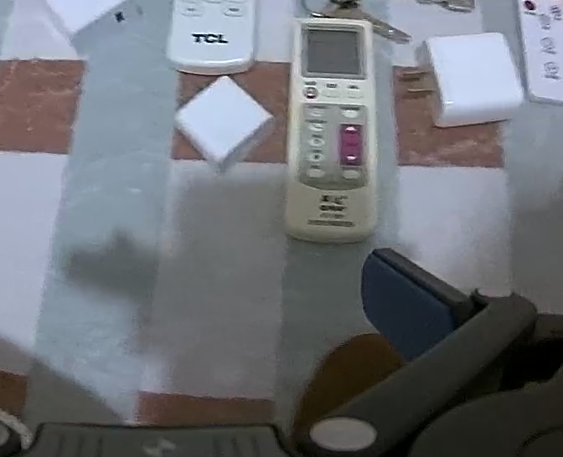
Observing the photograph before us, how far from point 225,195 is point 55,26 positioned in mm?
174

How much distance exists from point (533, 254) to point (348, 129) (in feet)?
0.45

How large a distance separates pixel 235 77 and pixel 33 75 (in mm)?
135

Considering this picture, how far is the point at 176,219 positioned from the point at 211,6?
14.1 centimetres

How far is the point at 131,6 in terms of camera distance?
0.38 m

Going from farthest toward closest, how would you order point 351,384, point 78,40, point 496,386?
point 78,40, point 351,384, point 496,386

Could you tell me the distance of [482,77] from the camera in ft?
1.17

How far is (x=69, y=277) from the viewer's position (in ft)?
1.13

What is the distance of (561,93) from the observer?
0.38 meters

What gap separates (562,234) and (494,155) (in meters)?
0.07

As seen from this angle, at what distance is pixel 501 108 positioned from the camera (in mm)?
360

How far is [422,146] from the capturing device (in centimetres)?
37.5

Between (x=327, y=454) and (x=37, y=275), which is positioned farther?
(x=37, y=275)

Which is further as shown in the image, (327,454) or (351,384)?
(351,384)

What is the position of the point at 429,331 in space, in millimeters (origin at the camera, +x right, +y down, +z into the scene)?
(28, 20, 116)

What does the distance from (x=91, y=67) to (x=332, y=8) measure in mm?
166

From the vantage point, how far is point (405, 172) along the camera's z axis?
370 millimetres

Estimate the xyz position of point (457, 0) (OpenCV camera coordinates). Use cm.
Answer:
(12.8, -15.1, 40.4)

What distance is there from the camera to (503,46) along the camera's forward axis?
1.193 ft

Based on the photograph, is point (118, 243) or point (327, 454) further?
point (118, 243)

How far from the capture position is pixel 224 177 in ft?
1.20

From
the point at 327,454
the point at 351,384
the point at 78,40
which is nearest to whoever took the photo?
the point at 327,454

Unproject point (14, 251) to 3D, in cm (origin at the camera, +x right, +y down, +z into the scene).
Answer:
(-15.6, 1.7, 34.8)
